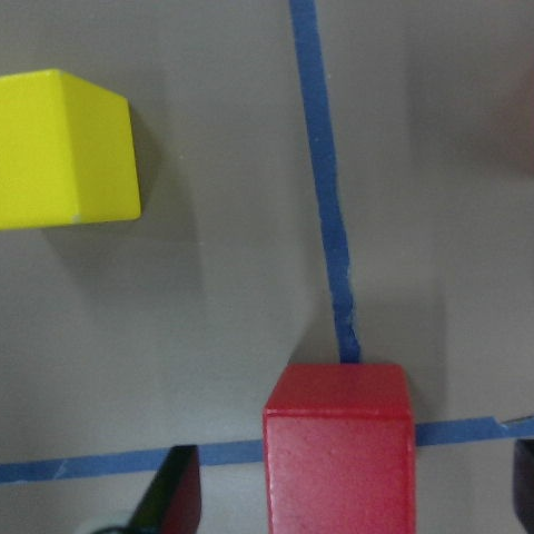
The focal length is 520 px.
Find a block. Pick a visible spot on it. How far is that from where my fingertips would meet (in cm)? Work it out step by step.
Where the fingertips would meet: pixel (353, 454), depth ≈ 16.0 cm
Block: pixel (338, 422), depth ≈ 16.6 cm
Forward = object depth - fingertip depth = 16.6 - 16.0 = 0.6 cm
Right of the fingertips ≈ -0.4 cm
Down from the fingertips ≈ -0.8 cm
Distance = √(forward² + right² + down²) = √(0.6² + (-0.4)² + (-0.8)²) = 1.1 cm
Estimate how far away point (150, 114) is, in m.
0.209
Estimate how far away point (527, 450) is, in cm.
13.6
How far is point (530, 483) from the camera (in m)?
0.134
